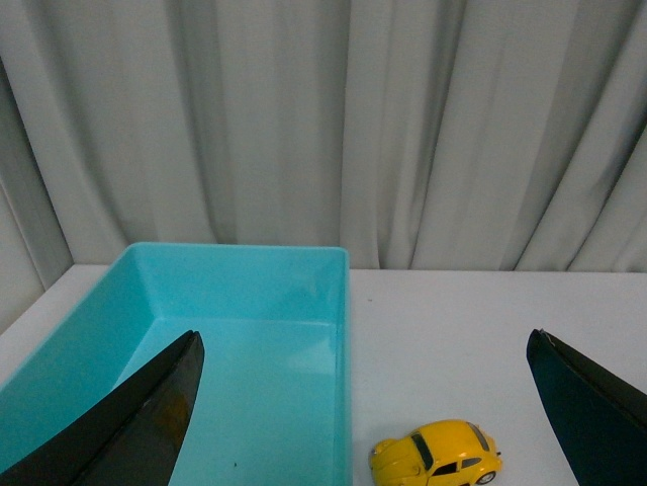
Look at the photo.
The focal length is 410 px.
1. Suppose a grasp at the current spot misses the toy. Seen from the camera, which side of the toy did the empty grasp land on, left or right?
Left.
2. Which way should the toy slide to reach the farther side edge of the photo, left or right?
Left.
